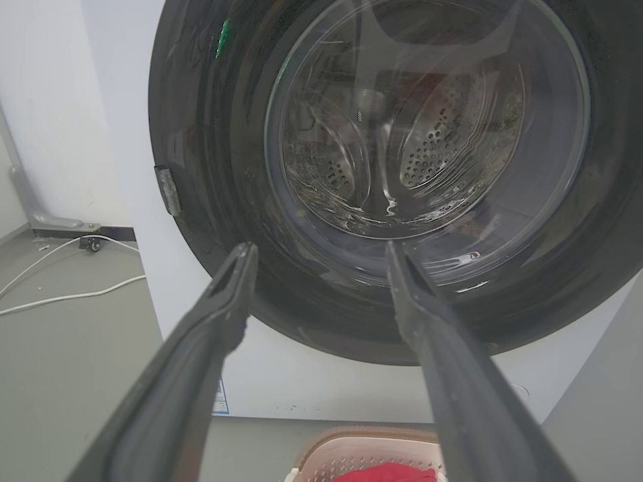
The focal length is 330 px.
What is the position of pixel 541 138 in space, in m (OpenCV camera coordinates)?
(0.230, -0.107, 0.334)

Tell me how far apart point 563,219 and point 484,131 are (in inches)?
4.87

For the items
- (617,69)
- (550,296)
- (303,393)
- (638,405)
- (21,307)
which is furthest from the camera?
(21,307)

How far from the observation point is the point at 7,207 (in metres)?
0.94

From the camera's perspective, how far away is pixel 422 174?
1.284 feet

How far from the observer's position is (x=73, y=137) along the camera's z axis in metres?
0.91

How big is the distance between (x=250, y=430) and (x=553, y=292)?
1.643ft

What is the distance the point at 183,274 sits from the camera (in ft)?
1.32

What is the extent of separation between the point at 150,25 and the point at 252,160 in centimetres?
13.9

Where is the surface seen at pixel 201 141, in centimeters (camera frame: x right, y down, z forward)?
(-10.8, -8.9, 29.7)

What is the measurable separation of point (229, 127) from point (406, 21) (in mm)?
184

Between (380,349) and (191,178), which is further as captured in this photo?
(380,349)

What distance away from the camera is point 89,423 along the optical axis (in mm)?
569

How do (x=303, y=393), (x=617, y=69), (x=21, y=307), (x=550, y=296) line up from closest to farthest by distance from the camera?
1. (x=617, y=69)
2. (x=550, y=296)
3. (x=303, y=393)
4. (x=21, y=307)

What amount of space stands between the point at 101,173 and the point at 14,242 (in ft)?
1.14

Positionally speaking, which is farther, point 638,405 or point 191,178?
point 638,405

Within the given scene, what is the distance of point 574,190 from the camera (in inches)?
12.38

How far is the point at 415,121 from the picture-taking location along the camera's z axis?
356 millimetres

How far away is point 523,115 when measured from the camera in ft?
1.09

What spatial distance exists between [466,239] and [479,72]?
0.19 m

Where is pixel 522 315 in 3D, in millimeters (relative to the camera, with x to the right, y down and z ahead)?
(228, 85, 370)

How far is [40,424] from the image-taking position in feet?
1.86

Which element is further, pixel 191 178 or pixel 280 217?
pixel 280 217
